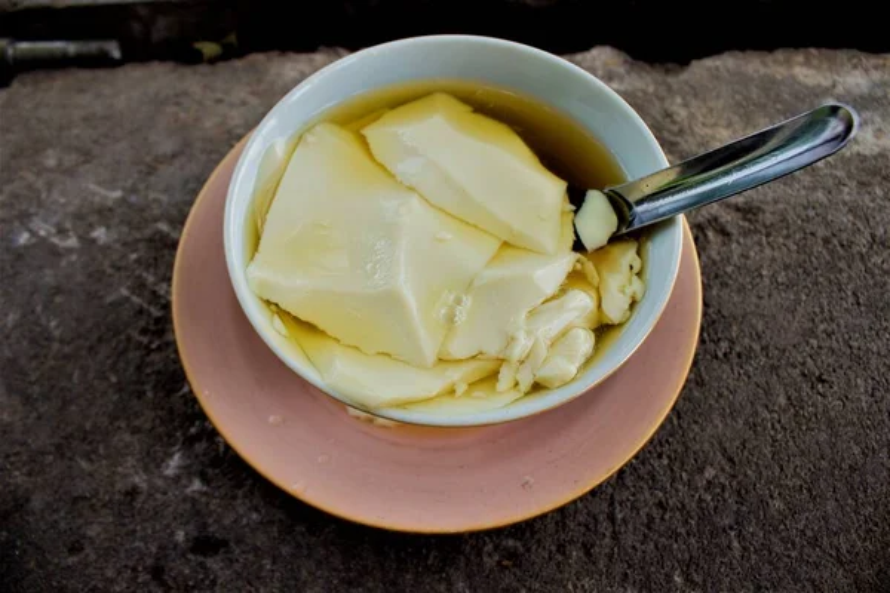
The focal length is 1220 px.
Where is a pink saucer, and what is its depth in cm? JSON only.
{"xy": [413, 454], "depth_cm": 33.1}
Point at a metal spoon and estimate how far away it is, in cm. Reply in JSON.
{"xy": [726, 169], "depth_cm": 31.6}
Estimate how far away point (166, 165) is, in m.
0.415
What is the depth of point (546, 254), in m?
0.338
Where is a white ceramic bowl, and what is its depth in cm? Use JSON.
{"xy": [487, 71], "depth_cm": 34.9}
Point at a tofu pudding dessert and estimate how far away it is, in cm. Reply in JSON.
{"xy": [442, 248], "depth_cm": 33.3}
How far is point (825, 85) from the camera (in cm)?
43.2
